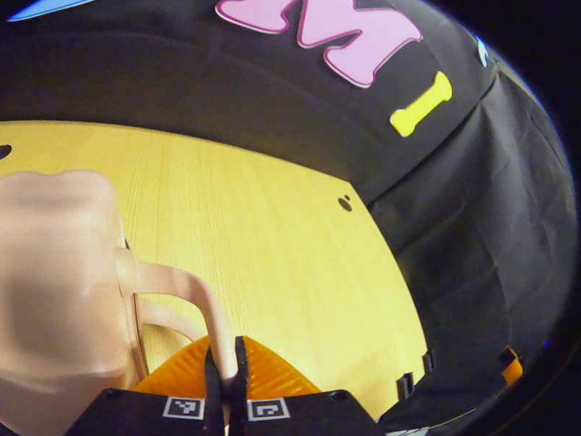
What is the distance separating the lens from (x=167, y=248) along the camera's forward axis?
0.933 feet

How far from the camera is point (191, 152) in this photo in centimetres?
44.2

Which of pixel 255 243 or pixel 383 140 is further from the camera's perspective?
pixel 383 140

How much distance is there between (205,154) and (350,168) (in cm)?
46.9

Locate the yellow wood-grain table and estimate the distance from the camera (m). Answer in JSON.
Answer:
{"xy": [259, 237], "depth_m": 0.406}

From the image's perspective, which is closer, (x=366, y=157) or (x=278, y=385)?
(x=278, y=385)

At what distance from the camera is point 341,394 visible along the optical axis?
2.53 inches

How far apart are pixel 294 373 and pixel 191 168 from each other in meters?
0.42

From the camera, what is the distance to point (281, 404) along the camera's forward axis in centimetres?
5.8

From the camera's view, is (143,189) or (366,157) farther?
(366,157)

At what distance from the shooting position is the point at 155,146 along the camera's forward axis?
1.285 feet

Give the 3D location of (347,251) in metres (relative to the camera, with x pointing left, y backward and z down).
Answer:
(-0.139, -0.553, 0.089)

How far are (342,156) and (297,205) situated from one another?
0.26 meters

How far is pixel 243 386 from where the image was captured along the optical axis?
0.239ft

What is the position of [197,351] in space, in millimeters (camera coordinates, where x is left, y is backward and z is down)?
(45, -99, 80)

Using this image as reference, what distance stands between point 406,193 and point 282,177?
64.4 cm

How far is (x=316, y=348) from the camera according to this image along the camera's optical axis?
323mm

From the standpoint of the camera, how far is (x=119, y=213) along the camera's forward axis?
0.881ft
